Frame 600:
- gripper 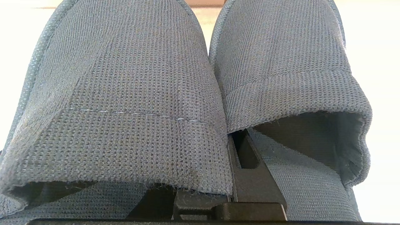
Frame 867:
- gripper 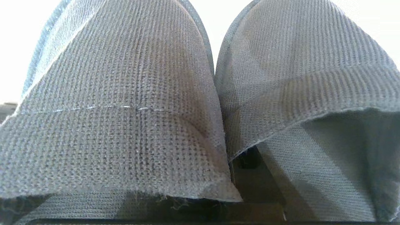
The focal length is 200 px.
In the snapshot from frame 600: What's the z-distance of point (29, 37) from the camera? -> 56.0 cm
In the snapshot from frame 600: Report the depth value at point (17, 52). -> 55.8 cm
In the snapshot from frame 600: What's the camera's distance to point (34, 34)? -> 55.7 cm
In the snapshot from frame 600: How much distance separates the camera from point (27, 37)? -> 56.2 cm
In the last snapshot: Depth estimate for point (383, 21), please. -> 36.2 cm
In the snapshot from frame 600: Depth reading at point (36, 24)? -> 55.9 cm
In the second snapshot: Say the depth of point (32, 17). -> 36.7 cm
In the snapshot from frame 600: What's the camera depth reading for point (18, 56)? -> 56.1 cm
